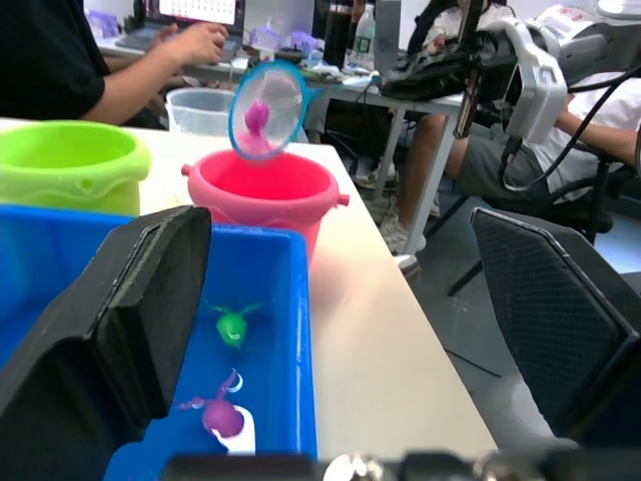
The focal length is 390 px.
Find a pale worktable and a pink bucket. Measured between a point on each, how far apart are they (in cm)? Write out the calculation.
Pale worktable: pixel (391, 395), depth: about 26.3 cm
Pink bucket: pixel (287, 190), depth: about 36.4 cm
Gap across the image: about 16.8 cm
Depth gap = 36.4 - 26.3 = 10.1 cm
Distance = sqrt(gap across the image^2 + depth gap^2) = sqrt(16.8^2 + 10.1^2) = 19.6 cm
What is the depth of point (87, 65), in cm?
78.8
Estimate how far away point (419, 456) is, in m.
0.05
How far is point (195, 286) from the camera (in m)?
0.09
